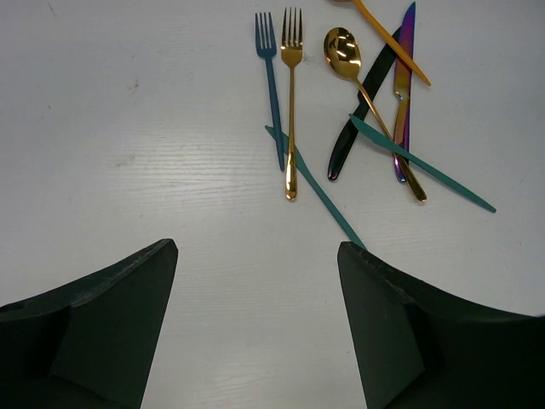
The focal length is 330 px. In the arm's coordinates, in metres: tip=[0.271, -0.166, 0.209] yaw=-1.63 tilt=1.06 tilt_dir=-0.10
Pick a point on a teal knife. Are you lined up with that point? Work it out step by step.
Teal knife: pixel (426, 166)
Spot straight below the gripper: (250, 260)
Offset right in the image ≈ 0.184 m
Offset up in the image ≈ 0.099 m
Image right, in the arm's axes = (cos(yaw), sin(yaw)) = (cos(-1.63), sin(-1.63)) = (-0.059, -0.998)
Image up, in the arm's axes = (-sin(yaw), cos(yaw)) = (0.998, -0.059)
Move = offset right × image right + offset up × image up = 0.184 × (-0.059, -0.998) + 0.099 × (0.998, -0.059) = (0.088, -0.189) m
New position = tip + move = (0.271, -0.166) + (0.088, -0.189) = (0.359, -0.355) m
Distance to move = √(0.088² + (-0.189)²) = 0.208 m
Lined up (within 0.02 m)? 0.208 ≥ 0.02, so no
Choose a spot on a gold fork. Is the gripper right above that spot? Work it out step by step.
Gold fork: pixel (291, 102)
Spot straight below the gripper: (250, 260)
Offset right in the image ≈ 0.042 m
Offset up in the image ≈ 0.170 m
Image right, in the arm's axes = (cos(yaw), sin(yaw)) = (cos(-1.63), sin(-1.63)) = (-0.059, -0.998)
Image up, in the arm's axes = (-sin(yaw), cos(yaw)) = (0.998, -0.059)
Move = offset right × image right + offset up × image up = 0.042 × (-0.059, -0.998) + 0.170 × (0.998, -0.059) = (0.167, -0.052) m
New position = tip + move = (0.271, -0.166) + (0.167, -0.052) = (0.438, -0.218) m
Distance to move = √(0.167² + (-0.052)²) = 0.175 m
Lined up (within 0.02 m)? 0.175 ≥ 0.02, so no
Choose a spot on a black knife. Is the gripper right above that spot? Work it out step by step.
Black knife: pixel (362, 112)
Spot straight below the gripper: (250, 260)
Offset right in the image ≈ 0.119 m
Offset up in the image ≈ 0.159 m
Image right, in the arm's axes = (cos(yaw), sin(yaw)) = (cos(-1.63), sin(-1.63)) = (-0.059, -0.998)
Image up, in the arm's axes = (-sin(yaw), cos(yaw)) = (0.998, -0.059)
Move = offset right × image right + offset up × image up = 0.119 × (-0.059, -0.998) + 0.159 × (0.998, -0.059) = (0.152, -0.128) m
New position = tip + move = (0.271, -0.166) + (0.152, -0.128) = (0.423, -0.294) m
Distance to move = √(0.152² + (-0.128)²) = 0.199 m
Lined up (within 0.02 m)? 0.199 ≥ 0.02, so no
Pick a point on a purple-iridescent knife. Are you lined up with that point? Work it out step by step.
Purple-iridescent knife: pixel (402, 95)
Spot straight below the gripper: (250, 260)
Offset right in the image ≈ 0.165 m
Offset up in the image ≈ 0.181 m
Image right, in the arm's axes = (cos(yaw), sin(yaw)) = (cos(-1.63), sin(-1.63)) = (-0.059, -0.998)
Image up, in the arm's axes = (-sin(yaw), cos(yaw)) = (0.998, -0.059)
Move = offset right × image right + offset up × image up = 0.165 × (-0.059, -0.998) + 0.181 × (0.998, -0.059) = (0.171, -0.175) m
New position = tip + move = (0.271, -0.166) + (0.171, -0.175) = (0.442, -0.341) m
Distance to move = √(0.171² + (-0.175)²) = 0.245 m
Lined up (within 0.02 m)? 0.245 ≥ 0.02, so no
